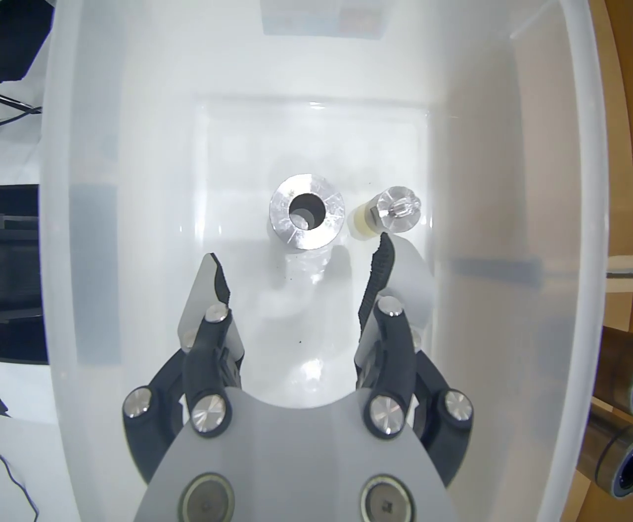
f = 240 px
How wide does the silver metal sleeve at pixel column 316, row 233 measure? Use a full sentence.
Width-wise, the silver metal sleeve at pixel column 316, row 233 comes in at 3.8cm.
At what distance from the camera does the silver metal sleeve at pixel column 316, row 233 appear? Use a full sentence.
The silver metal sleeve at pixel column 316, row 233 sits 11.8cm from the camera.
